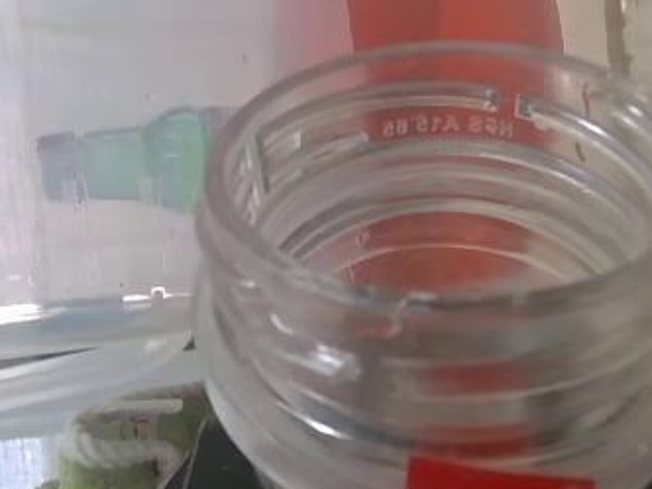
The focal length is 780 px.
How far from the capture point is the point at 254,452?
6.5 cm

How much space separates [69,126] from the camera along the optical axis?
0.775 ft

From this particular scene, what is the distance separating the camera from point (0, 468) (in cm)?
65.8

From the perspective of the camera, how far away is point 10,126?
0.764ft

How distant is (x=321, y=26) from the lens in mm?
254

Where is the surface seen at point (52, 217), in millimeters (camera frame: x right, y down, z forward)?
(-84, -8, 242)

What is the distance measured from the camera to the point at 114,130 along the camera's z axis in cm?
23.9

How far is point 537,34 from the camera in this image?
0.261 m

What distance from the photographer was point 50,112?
235 millimetres

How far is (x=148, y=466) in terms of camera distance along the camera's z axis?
0.280m
